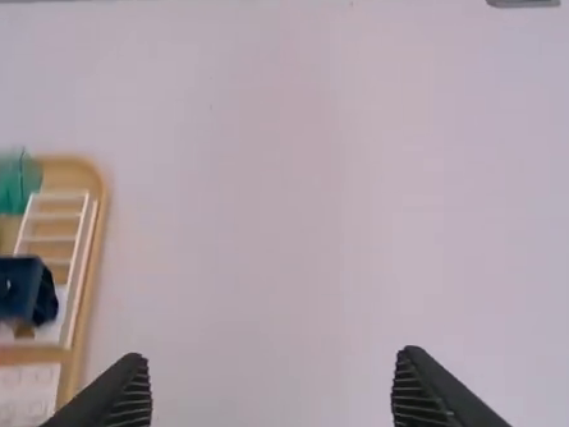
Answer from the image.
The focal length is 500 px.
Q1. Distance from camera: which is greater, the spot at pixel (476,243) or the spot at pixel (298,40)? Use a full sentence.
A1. Between the spot at pixel (476,243) and the spot at pixel (298,40), the more distant from the lens is the spot at pixel (298,40).

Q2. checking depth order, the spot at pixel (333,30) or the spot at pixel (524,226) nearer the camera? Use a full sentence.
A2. In the depth comparison of the spot at pixel (333,30) and the spot at pixel (524,226), the closer one is the spot at pixel (524,226).

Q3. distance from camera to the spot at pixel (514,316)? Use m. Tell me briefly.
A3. The spot at pixel (514,316) sits 0.295 meters from the camera.

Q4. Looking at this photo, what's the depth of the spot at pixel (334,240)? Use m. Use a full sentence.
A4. In this image, the depth of the spot at pixel (334,240) is roughly 0.318 meters.

